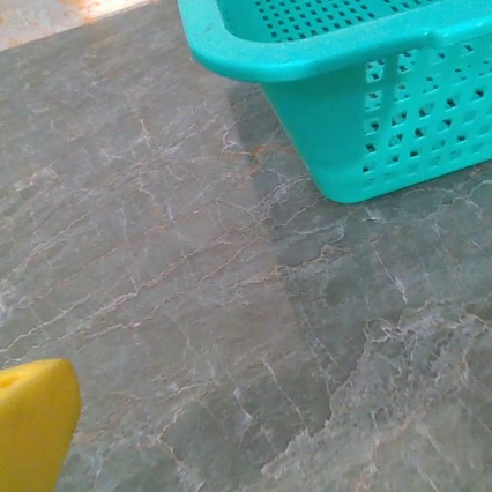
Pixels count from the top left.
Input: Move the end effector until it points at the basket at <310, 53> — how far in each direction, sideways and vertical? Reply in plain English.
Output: The move is 0.2 cm to the right and 5.8 cm up.
